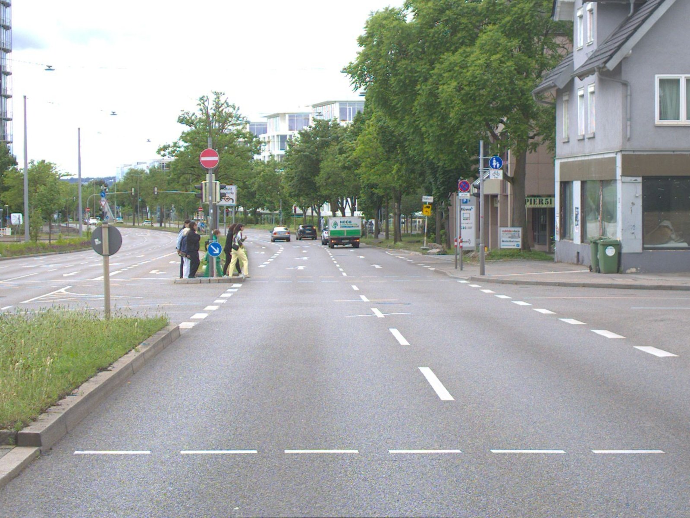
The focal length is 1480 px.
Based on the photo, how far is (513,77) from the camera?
57.7 meters

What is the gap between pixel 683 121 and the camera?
43686 mm

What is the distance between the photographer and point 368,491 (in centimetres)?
871

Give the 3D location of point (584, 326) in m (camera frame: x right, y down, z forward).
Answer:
(3.77, 1.06, 23.28)

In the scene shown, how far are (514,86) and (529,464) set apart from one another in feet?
161

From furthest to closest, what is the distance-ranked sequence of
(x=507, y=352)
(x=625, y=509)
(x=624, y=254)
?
(x=624, y=254) → (x=507, y=352) → (x=625, y=509)

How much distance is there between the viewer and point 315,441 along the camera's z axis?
34.9 feet

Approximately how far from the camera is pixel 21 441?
32.2 feet

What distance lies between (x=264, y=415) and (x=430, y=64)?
50.0m

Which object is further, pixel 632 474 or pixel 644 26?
pixel 644 26

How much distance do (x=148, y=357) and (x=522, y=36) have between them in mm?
46329

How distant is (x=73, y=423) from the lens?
420 inches

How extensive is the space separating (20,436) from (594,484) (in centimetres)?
377

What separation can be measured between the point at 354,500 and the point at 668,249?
3668 centimetres

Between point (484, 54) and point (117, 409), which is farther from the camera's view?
point (484, 54)

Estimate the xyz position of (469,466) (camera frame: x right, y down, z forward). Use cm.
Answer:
(81, 134, 959)

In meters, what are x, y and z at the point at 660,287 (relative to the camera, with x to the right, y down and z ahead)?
(7.92, 0.71, 37.17)

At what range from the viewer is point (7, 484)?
850cm

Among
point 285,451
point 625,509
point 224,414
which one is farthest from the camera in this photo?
point 224,414

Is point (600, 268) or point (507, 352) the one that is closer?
point (507, 352)

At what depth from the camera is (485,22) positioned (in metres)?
60.4

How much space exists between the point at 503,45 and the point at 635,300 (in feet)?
91.2

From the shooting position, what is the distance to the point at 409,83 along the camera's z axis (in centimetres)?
6133
